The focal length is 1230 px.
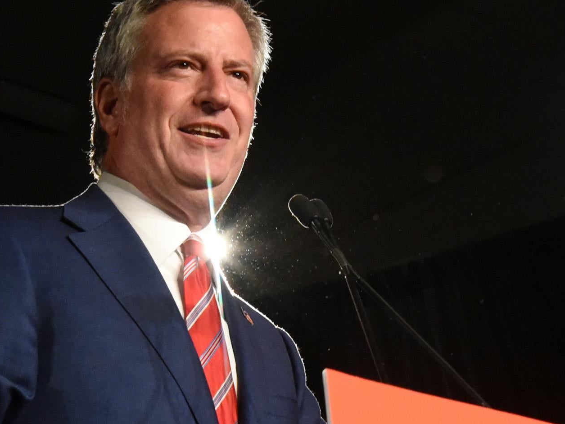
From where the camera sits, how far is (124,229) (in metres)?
1.61

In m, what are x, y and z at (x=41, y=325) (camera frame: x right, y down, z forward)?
(-0.28, 0.13, 1.45)

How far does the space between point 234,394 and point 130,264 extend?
0.69 feet

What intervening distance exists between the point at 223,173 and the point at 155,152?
0.10 metres

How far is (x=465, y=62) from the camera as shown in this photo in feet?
10.4

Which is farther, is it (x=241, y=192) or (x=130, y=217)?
(x=241, y=192)

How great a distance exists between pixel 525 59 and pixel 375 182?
0.63 meters

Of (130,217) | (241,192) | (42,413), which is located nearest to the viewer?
(42,413)

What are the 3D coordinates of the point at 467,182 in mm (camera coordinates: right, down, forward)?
(469, -75, 3089)

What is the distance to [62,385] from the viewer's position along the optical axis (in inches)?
56.0

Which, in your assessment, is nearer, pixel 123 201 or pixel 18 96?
pixel 123 201

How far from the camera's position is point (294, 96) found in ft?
9.55

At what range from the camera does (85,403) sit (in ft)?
4.65

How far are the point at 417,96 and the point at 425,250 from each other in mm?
419

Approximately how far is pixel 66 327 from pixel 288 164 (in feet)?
4.69

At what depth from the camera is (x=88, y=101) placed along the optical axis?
2769 mm

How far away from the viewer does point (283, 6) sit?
3.02 metres

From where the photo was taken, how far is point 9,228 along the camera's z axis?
1512mm

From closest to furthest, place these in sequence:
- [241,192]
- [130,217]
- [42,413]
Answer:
[42,413]
[130,217]
[241,192]

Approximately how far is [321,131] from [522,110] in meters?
0.63

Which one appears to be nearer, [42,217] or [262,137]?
[42,217]

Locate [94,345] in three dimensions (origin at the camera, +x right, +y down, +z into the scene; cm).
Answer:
(-22, 16, 145)

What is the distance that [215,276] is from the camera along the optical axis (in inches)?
66.4
